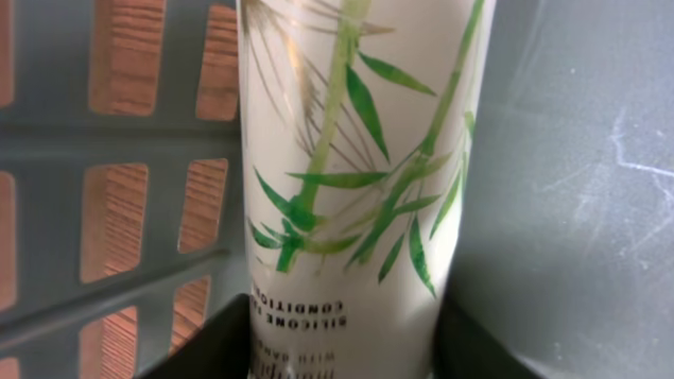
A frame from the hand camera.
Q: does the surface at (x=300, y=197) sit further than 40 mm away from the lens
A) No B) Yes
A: B
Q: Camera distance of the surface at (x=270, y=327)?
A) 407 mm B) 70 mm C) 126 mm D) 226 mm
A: B
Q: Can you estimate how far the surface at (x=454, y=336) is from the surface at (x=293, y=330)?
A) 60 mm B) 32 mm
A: B
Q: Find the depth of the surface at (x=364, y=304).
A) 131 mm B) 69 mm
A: B
